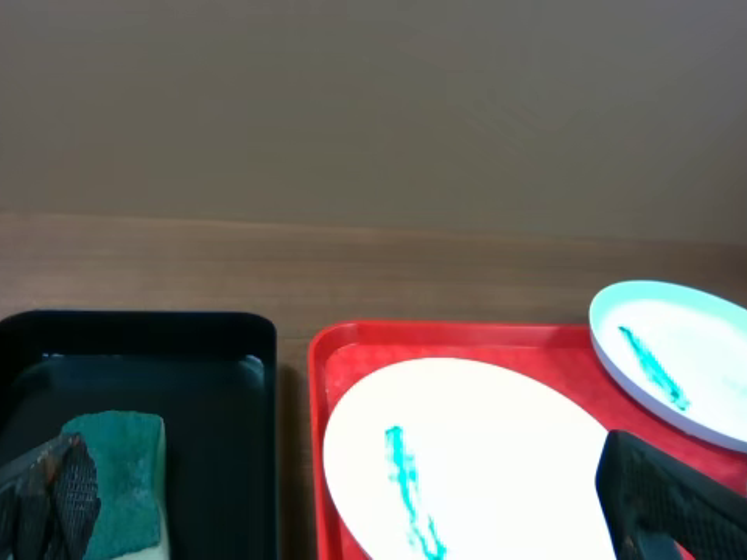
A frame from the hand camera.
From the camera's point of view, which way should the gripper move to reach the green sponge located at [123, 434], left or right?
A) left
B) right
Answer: A) left
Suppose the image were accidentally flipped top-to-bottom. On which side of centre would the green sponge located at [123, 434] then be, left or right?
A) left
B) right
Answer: A) left
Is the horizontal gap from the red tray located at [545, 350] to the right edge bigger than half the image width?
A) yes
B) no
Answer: B) no
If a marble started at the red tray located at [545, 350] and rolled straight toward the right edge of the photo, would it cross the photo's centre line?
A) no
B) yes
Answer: A) no
